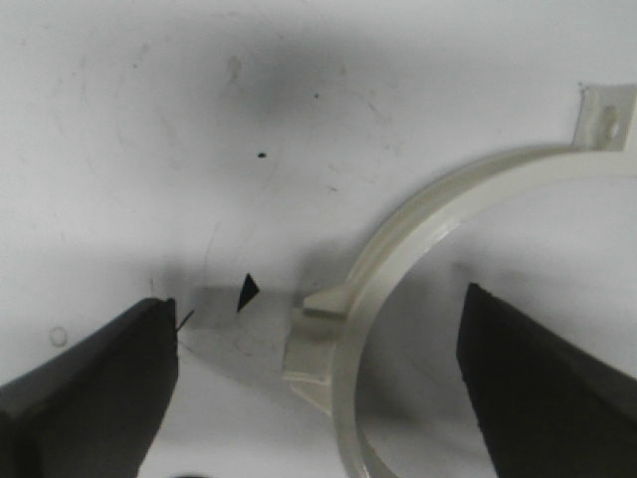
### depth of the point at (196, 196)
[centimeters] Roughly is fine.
Roughly 13 centimeters.

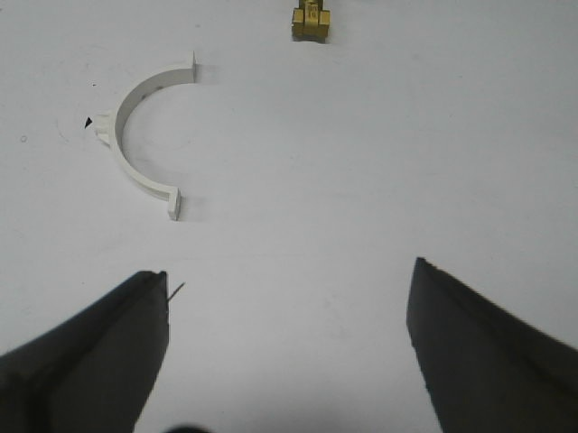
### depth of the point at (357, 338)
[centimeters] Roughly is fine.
Roughly 33 centimeters.

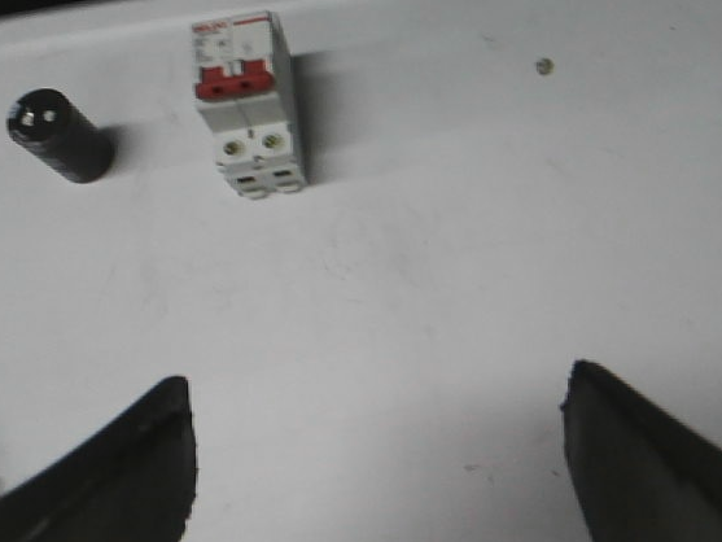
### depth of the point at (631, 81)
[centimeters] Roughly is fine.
Roughly 33 centimeters.

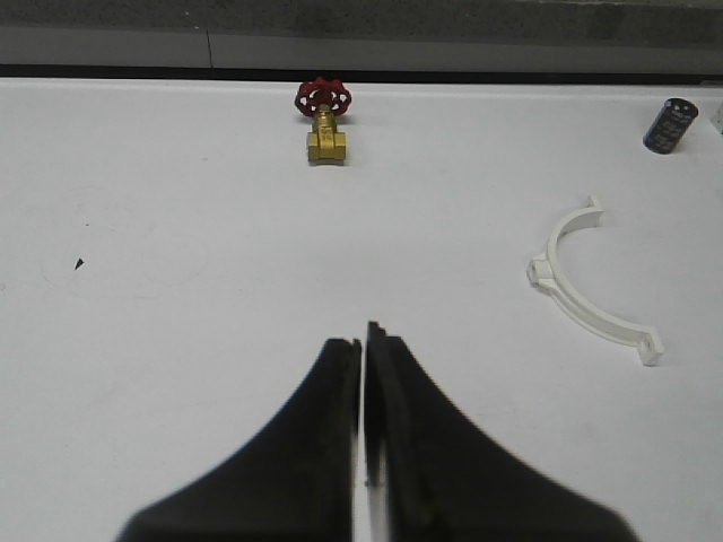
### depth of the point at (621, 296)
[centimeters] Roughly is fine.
Roughly 43 centimeters.

